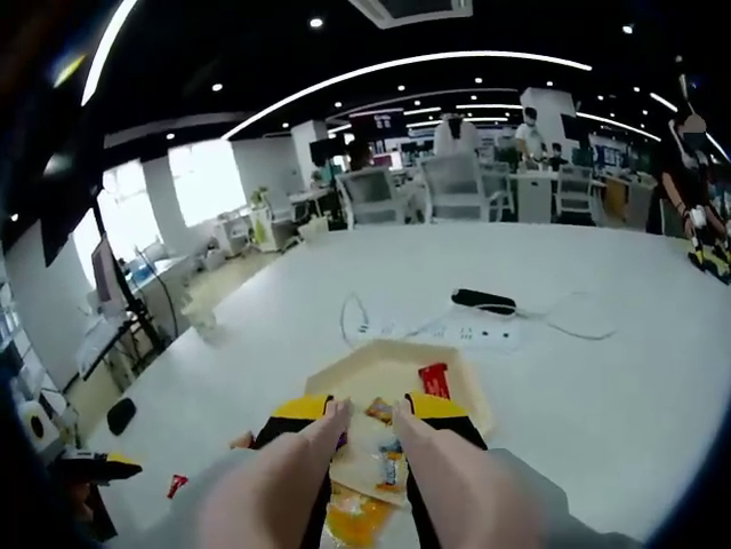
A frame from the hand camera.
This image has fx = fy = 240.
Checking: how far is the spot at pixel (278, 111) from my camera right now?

It's about 4149 millimeters away.

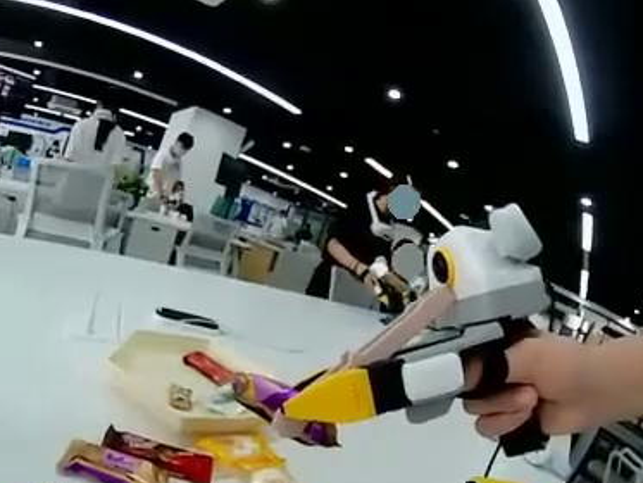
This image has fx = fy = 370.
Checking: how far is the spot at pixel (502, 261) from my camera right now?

It's about 218 millimeters away.

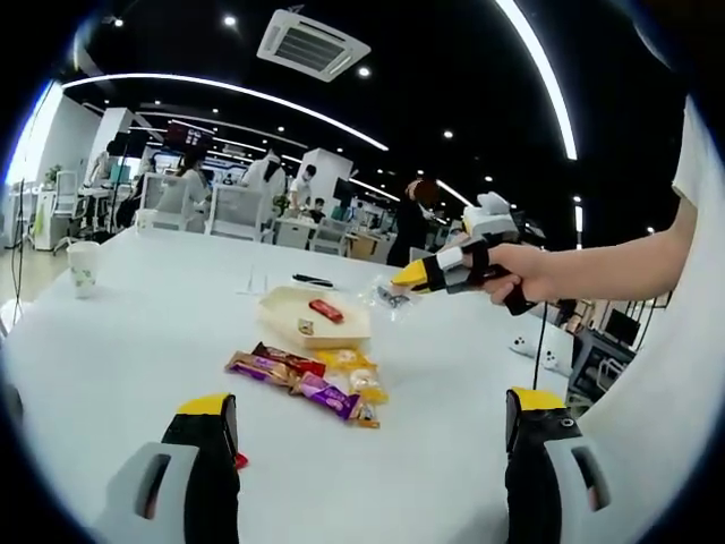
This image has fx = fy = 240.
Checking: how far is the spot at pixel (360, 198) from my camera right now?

It's about 5292 millimeters away.

